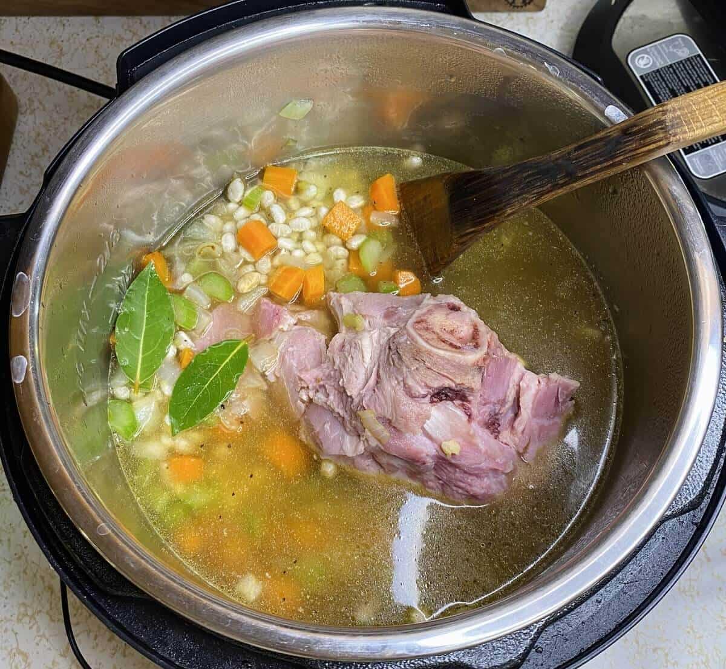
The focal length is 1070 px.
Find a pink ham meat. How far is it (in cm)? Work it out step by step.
Location: (420, 393)
Opposite edges: (281, 352), (558, 435)
Apparent size = sqrt((558 - 281)^2 + (435 - 352)^2) = 289 px
True size ≈ 10.0 cm
Distance from the camera = focal length * true size / apparent size = 1070 * 10.0 / 289 = 37.0 cm
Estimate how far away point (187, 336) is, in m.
0.398
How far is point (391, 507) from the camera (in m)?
0.378
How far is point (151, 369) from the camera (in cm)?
38.4
